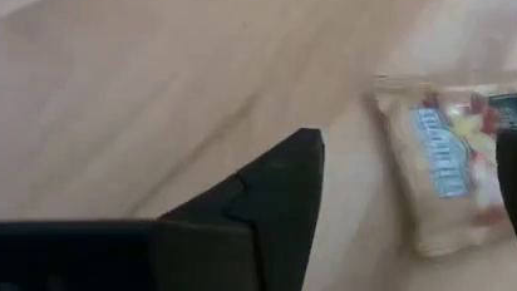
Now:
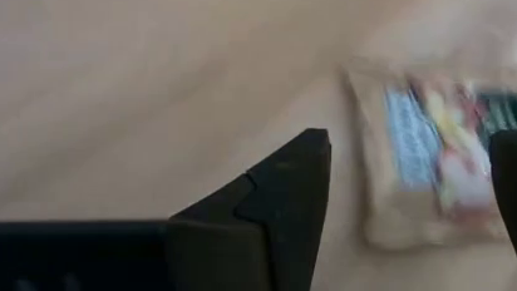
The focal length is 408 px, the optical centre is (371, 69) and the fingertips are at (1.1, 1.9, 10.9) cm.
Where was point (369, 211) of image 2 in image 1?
[414, 221]
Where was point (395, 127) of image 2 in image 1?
[425, 140]
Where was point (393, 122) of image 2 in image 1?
[422, 135]
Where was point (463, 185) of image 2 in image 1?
[492, 187]
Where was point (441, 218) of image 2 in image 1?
[478, 222]
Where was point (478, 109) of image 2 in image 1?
[492, 114]
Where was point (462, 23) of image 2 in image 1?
[463, 32]
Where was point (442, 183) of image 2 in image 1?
[475, 189]
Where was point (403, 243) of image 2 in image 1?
[447, 249]
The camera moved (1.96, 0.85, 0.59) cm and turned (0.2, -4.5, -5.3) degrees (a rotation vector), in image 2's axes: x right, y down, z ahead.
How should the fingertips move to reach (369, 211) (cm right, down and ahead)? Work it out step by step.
Match in image 1: (414, 221)
Lens distortion: small
Corrected for the turn = (414, 221) rotated by (-0.2, 4.5, 5.3) degrees = (432, 229)
Parallax in x = 432 - 369 = 63 px
Pixels from centre = 432 - 371 = 61 px
Depth = (focal length · move right - pixels from centre · move ahead) / parallax = (408 · 1.96 - 61 · 0.59) / 63 = (799.68 - 35.99) / 63 = 763.69 / 63 = 12.1 cm
Right of the camera = (x - centre x) · depth / focal length = (369 - 371) · 12.1 / 408 = -0.1 cm
Down from the camera = (y - centre y) · depth / focal length = (211 - 69) · 12.1 / 408 = 4.2 cm
Offset = (right, down, depth) - fingertips = (-0.1, 4.2, 12.1) - (1.1, 1.9, 10.9) = (-1.2, 2.3, 1.2) cm
If I closed now, would that point be between the fingertips? no
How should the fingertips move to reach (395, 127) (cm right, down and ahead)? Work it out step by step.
Match in image 1: (425, 140)
Lens distortion: small
Corrected for the turn = (425, 140) rotated by (-0.2, 4.5, 5.3) degrees = (451, 149)
Parallax in x = 451 - 395 = 56 px
Pixels from centre = 451 - 371 = 80 px
Depth = (focal length · move right - pixels from centre · move ahead) / parallax = (408 · 1.96 - 80 · 0.59) / 56 = (799.68 - 47.2) / 56 = 752.48 / 56 = 13.4 cm
Right of the camera = (x - centre x) · depth / focal length = (395 - 371) · 13.4 / 408 = 0.8 cm
Down from the camera = (y - centre y) · depth / focal length = (127 - 69) · 13.4 / 408 = 1.9 cm
Offset = (right, down, depth) - fingertips = (0.8, 1.9, 13.4) - (1.1, 1.9, 10.9) = (-0.3, 0.0, 2.5) cm
If I closed now, would that point be between the fingertips? no
